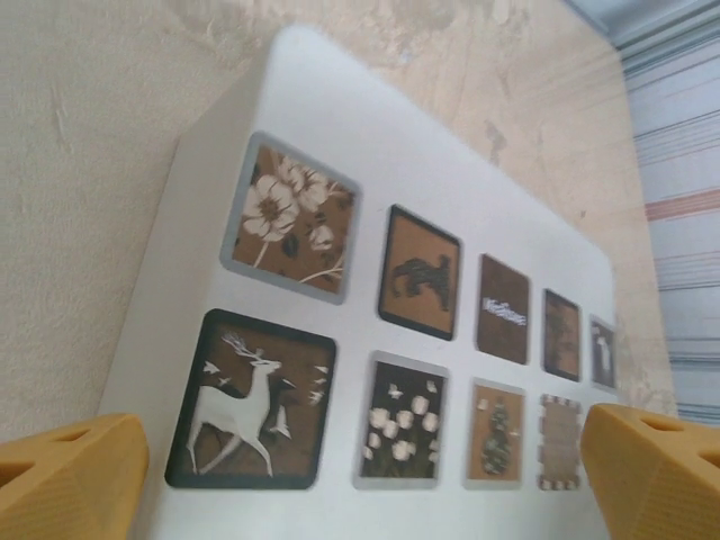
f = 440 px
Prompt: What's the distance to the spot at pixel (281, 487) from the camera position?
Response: about 4.2 inches

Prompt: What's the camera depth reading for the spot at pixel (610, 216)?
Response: about 20.3 inches

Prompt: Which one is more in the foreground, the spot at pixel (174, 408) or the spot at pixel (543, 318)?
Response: the spot at pixel (174, 408)

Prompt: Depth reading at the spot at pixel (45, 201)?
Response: about 6.1 inches

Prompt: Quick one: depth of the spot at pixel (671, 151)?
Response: about 25.2 inches

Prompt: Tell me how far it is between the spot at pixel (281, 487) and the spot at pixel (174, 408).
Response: about 1.3 inches

